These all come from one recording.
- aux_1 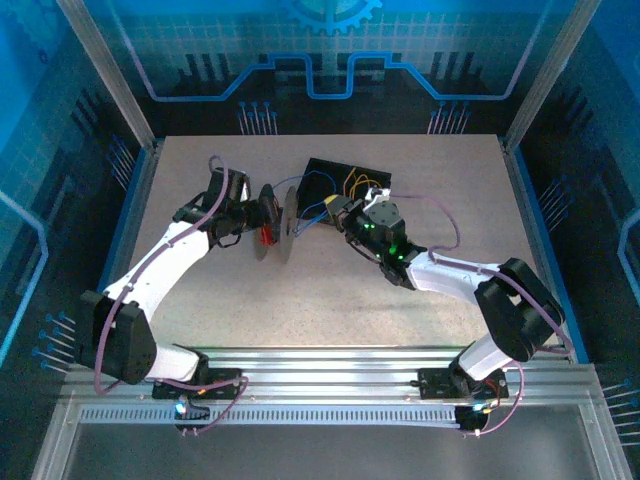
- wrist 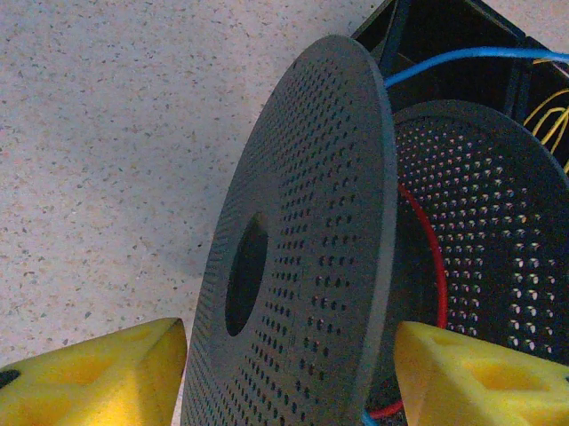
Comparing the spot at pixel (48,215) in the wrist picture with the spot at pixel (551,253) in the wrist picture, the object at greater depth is the spot at pixel (48,215) in the wrist picture.
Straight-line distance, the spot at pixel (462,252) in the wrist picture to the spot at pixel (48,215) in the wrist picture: 230 mm.
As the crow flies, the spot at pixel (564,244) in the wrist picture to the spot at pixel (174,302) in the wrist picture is 212 mm.
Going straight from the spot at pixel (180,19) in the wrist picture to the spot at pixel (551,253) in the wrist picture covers 276 mm.
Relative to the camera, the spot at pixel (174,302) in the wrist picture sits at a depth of 233 mm.
